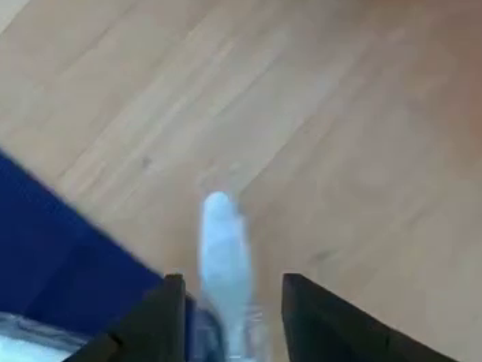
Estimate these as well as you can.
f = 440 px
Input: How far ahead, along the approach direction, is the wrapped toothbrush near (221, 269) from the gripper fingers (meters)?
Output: Along where the gripper points, the separation between its tips and the wrapped toothbrush near (221, 269) is 0.025 m.
